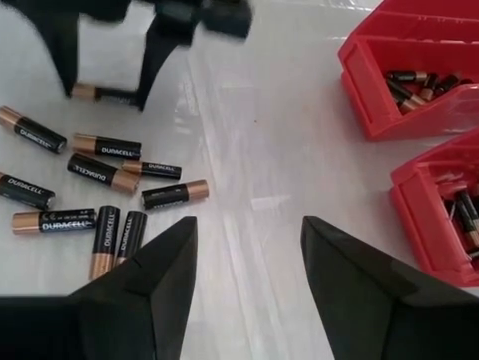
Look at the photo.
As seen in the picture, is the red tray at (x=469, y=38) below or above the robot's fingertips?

above

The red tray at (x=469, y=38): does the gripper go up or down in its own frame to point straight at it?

up

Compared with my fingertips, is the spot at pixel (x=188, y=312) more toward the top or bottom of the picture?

bottom

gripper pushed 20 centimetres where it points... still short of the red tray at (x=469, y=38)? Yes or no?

yes

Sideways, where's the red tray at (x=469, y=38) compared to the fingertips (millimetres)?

right: 250

